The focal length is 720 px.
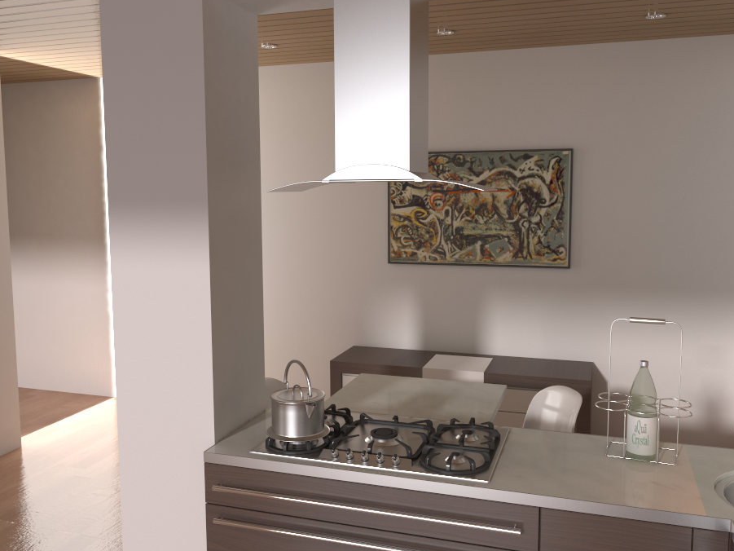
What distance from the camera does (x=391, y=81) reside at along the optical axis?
223 centimetres

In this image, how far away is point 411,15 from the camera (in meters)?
2.21

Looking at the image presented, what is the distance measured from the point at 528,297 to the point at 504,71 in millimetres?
1553

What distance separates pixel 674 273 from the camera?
4.72 meters

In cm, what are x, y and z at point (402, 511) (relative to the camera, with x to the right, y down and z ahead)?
(11, 72, 223)

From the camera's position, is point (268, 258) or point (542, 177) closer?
point (542, 177)

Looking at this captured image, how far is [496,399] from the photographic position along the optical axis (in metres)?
3.52

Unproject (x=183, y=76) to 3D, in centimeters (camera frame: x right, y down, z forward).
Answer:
(-61, -66, 237)

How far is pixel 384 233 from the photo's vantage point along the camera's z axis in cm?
529

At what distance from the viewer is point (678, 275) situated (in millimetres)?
4710

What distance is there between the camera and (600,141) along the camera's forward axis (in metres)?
4.76

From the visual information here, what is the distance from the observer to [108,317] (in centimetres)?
613

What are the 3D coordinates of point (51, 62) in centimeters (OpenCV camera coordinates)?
(-228, -154, 516)

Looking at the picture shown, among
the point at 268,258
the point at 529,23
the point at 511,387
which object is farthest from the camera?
the point at 268,258

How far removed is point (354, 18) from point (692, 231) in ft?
10.7

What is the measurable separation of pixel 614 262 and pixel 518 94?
1293mm

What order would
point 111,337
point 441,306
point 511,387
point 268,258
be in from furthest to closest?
1. point 111,337
2. point 268,258
3. point 441,306
4. point 511,387

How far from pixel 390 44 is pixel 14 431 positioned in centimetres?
412

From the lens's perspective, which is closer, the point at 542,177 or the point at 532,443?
the point at 532,443

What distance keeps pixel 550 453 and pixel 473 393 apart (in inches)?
48.1

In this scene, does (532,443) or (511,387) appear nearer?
(532,443)

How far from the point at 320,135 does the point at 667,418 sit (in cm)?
310

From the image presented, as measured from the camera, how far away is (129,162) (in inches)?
97.4
